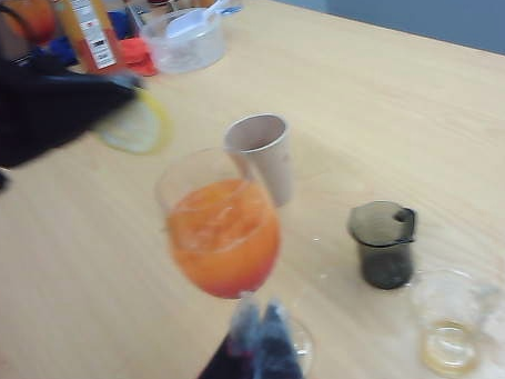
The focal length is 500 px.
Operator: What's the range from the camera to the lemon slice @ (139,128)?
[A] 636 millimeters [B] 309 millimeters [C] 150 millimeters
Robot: [B] 309 millimeters
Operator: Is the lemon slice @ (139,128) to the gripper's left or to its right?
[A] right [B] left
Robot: [B] left
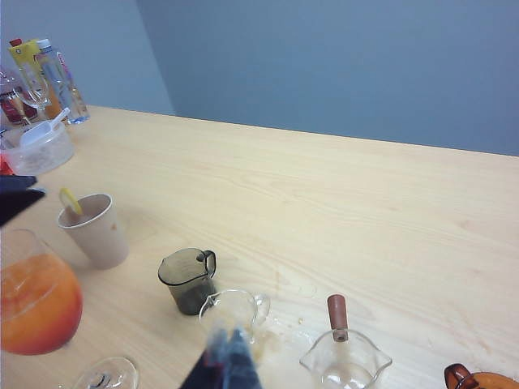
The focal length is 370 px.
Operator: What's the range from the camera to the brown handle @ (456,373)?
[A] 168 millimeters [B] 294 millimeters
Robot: [B] 294 millimeters
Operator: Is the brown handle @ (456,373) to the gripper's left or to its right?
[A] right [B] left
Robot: [A] right
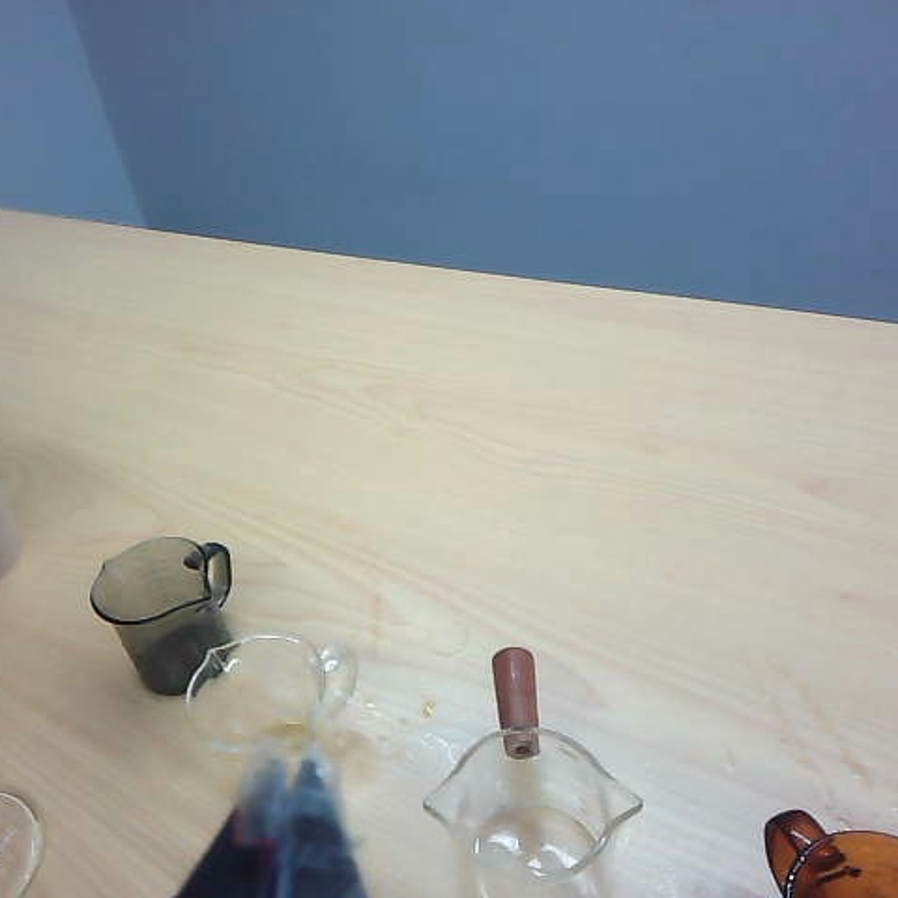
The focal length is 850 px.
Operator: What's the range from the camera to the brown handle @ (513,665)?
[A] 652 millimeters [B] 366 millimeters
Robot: [B] 366 millimeters
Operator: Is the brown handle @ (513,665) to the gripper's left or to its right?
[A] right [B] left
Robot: [A] right
